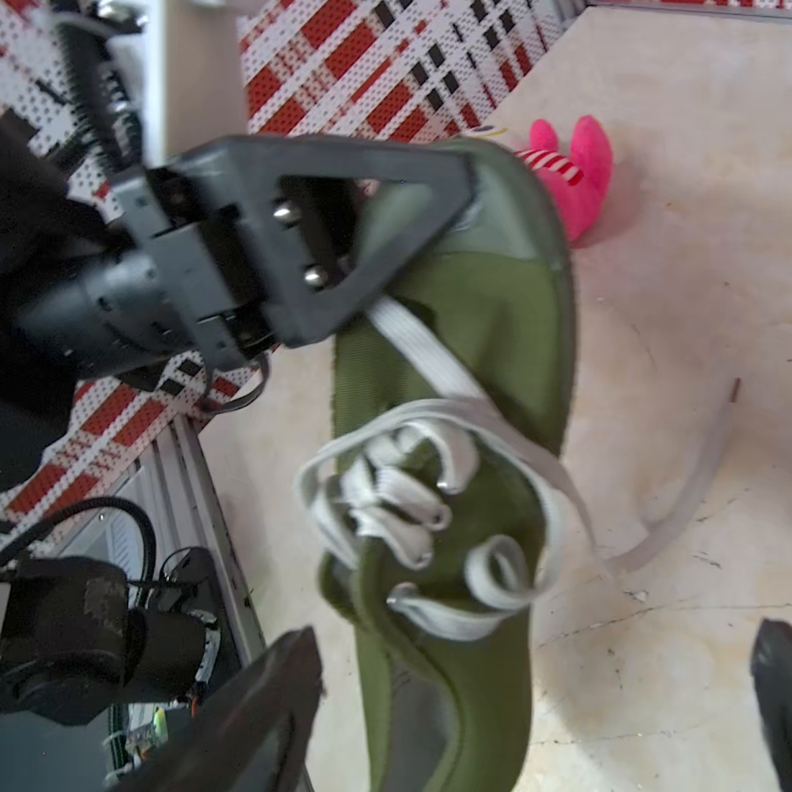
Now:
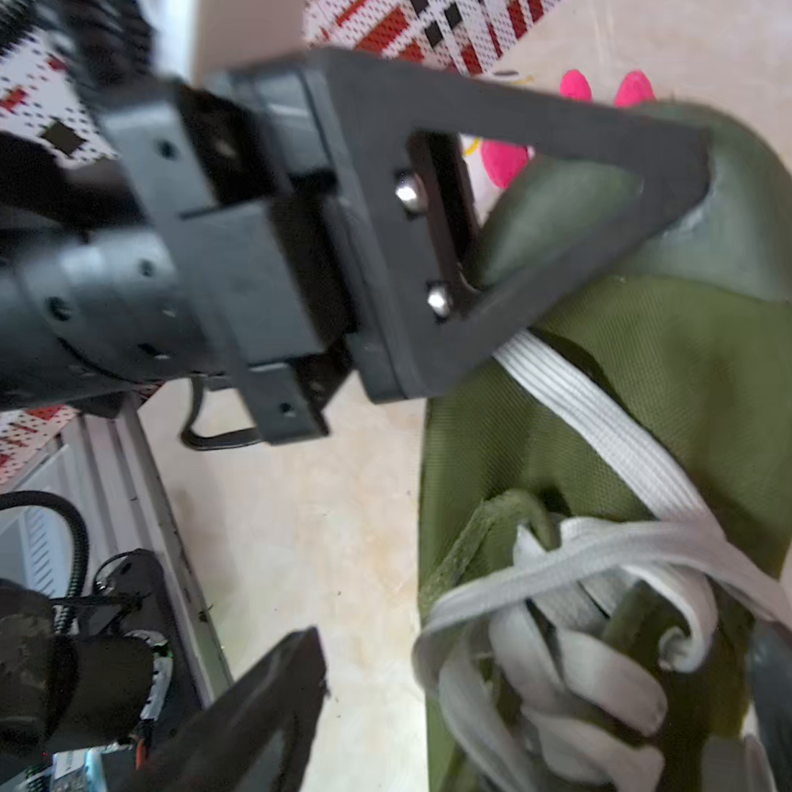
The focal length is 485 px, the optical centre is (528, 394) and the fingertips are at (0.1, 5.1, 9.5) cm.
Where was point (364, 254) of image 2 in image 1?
[261, 251]
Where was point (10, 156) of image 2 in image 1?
[77, 212]
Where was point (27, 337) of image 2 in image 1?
[89, 323]
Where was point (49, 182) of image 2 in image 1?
[97, 225]
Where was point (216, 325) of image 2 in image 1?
[178, 298]
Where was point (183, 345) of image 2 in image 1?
[173, 321]
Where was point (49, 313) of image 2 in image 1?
[100, 307]
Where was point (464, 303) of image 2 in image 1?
[337, 279]
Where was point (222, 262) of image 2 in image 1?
[175, 260]
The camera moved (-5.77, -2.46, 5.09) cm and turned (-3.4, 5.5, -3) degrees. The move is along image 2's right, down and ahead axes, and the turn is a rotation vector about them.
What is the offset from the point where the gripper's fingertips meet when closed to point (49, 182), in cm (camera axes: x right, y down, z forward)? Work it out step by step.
Match in image 1: (97, 225)
Lens distortion: small, but non-square pixels can throw off triangulation
Depth ≈ 11.4 cm
Right of the camera ≈ -11.3 cm
Down from the camera ≈ -4.7 cm
From the fingertips = (right, down, depth) - fingertips = (-11.3, -4.7, 11.4) - (0.1, 5.1, 9.5) = (-11.4, -9.8, 1.9) cm
If I closed now, would that point be between the fingertips? no
